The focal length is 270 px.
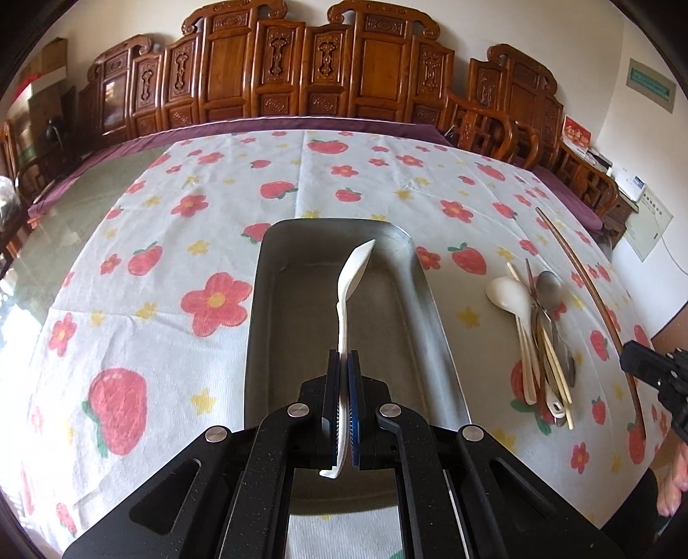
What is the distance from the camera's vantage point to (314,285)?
0.238 metres

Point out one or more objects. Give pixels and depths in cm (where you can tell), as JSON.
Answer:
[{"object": "grey metal tray", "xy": [430, 310], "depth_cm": 17.6}, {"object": "chopstick", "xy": [591, 290]}, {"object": "white ceramic spoon", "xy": [351, 284]}]

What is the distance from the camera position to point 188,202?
0.311 m

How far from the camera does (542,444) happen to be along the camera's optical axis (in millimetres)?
155

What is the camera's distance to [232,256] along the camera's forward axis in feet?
0.834

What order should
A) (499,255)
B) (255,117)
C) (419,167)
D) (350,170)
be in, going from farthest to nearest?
1. (255,117)
2. (419,167)
3. (350,170)
4. (499,255)

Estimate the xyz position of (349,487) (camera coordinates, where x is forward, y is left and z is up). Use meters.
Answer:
(0.138, -0.004, -0.127)

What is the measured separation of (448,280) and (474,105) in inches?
37.14

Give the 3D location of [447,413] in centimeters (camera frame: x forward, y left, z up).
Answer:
(14.7, -6.6, -7.7)

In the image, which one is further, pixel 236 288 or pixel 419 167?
pixel 419 167

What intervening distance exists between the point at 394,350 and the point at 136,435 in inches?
8.71

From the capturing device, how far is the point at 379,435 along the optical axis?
0.073 m

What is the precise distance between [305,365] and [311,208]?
0.663ft

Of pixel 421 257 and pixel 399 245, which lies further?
pixel 421 257

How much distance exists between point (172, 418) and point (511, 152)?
0.968 metres

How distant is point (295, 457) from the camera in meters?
0.067

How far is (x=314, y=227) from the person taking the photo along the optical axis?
0.719ft

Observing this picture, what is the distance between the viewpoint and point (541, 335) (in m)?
0.220
